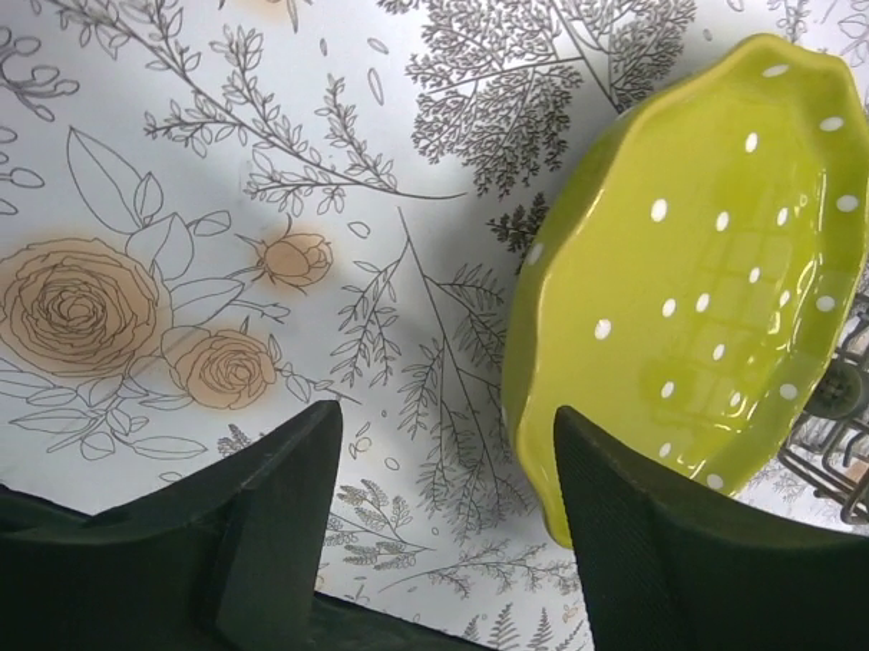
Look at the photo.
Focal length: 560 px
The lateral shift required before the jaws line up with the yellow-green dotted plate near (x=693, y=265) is 95 millimetres to the right.
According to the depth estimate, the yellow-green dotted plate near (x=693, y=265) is 214 millimetres from the camera.
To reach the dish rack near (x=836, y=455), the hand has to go right.
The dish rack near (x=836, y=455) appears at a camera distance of 380 millimetres.
